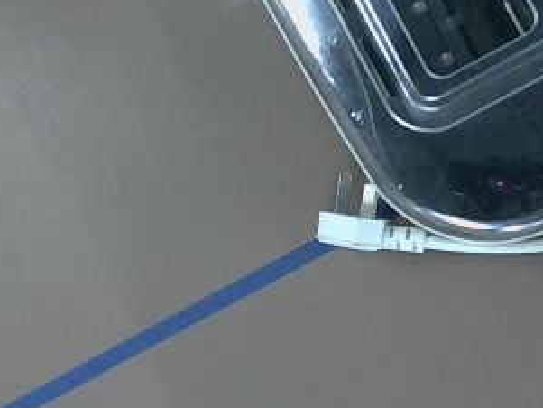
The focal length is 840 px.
* **the spot at (x=533, y=33)-to-spot at (x=226, y=20) depth gap (metres):** 0.218
* **the spot at (x=533, y=111) depth (from camera) (metres):** 0.242
* **dist the spot at (x=230, y=345) to the spot at (x=242, y=369) (metres):** 0.014
* **Distance (the spot at (x=404, y=161), the spot at (x=533, y=33)) (metres):** 0.054
* **depth order the spot at (x=404, y=161) vs the spot at (x=230, y=345) - farther:** spot at (x=230, y=345)
* **the spot at (x=242, y=369) z-depth (metres):** 0.449
* **camera depth of the spot at (x=518, y=22) (metres):** 0.273
